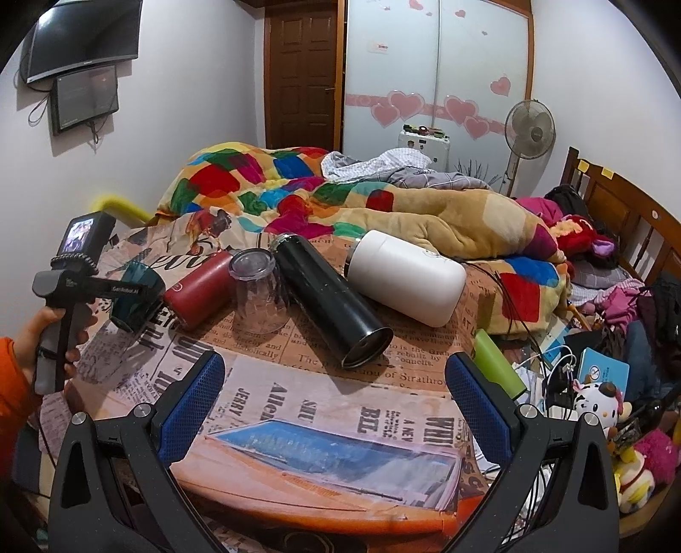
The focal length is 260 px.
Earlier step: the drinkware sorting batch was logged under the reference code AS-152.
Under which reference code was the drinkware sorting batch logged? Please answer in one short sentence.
The batch was logged under the reference code AS-152.
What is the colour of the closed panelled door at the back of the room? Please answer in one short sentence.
The door is brown.
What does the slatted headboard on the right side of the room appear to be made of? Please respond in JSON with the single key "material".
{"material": "wood"}
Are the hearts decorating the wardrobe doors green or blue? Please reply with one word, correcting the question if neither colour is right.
Pink
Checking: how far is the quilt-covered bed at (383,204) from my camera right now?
As far as I can tell, the quilt-covered bed at (383,204) is 72.8 centimeters from the camera.
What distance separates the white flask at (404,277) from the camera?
From the lens, the white flask at (404,277) is about 28.0 centimeters away.
